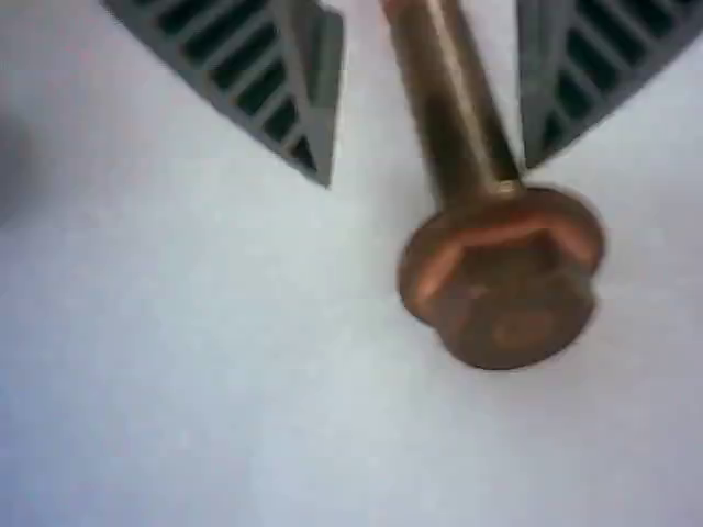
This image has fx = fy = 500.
[request] What's the spatial distance between the spot at pixel [689, 74] and the white paper at [166, 384]? Answer in a sentence.
[reply] The straight-line distance between the spot at pixel [689, 74] and the white paper at [166, 384] is 15.8 cm.
[request] Which has the lower depth value, the spot at pixel [655, 107] or the white paper at [166, 384]? Answer in a sentence.
[reply] For the spot at pixel [655, 107] versus the white paper at [166, 384], closer to the camera is the spot at pixel [655, 107].
[request] What's the distance to the spot at pixel [54, 265] from the camera position? Answer in a sentence.
[reply] Looking through the camera, the spot at pixel [54, 265] is about 12.9 cm away.
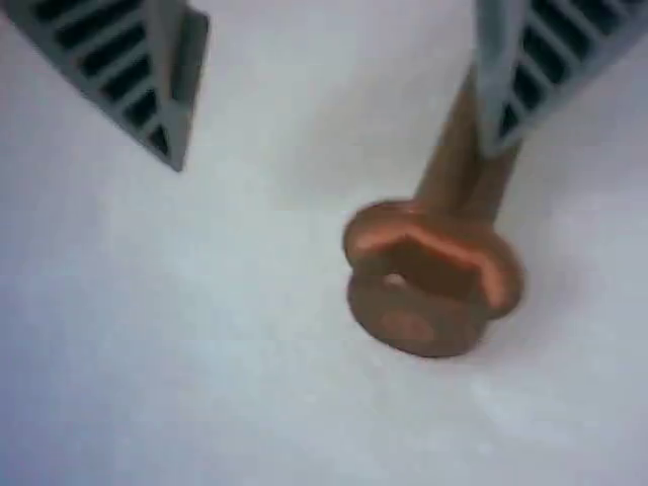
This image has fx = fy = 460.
[request] What's the spatial distance between the spot at pixel [33, 191] and the spot at pixel [191, 190]? Answer in a sentence.
[reply] The straight-line distance between the spot at pixel [33, 191] and the spot at pixel [191, 190] is 3.9 cm.
[request] Which has the lower depth value, the spot at pixel [308, 350] or the spot at pixel [33, 191]? Answer in a sentence.
[reply] For the spot at pixel [308, 350] versus the spot at pixel [33, 191], closer to the camera is the spot at pixel [33, 191].
[request] What's the distance to the spot at pixel [43, 291] from the camera position? Answer in a sentence.
[reply] Looking through the camera, the spot at pixel [43, 291] is about 13.2 cm away.
